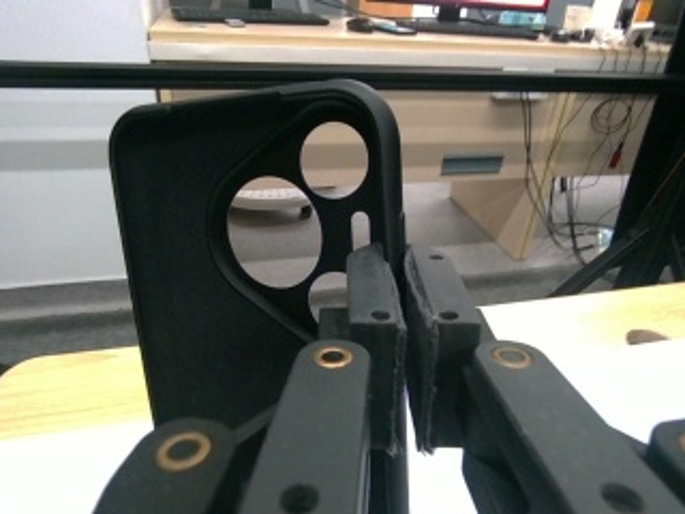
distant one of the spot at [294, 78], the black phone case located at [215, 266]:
the spot at [294, 78]
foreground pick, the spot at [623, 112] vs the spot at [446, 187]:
the spot at [623, 112]
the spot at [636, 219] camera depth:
1.39 m
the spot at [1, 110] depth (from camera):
1.07 m
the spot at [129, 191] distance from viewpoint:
0.16 m
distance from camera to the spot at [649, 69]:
1.43 m
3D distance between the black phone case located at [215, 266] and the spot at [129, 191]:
0.04 m
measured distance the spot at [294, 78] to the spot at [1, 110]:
0.72 m
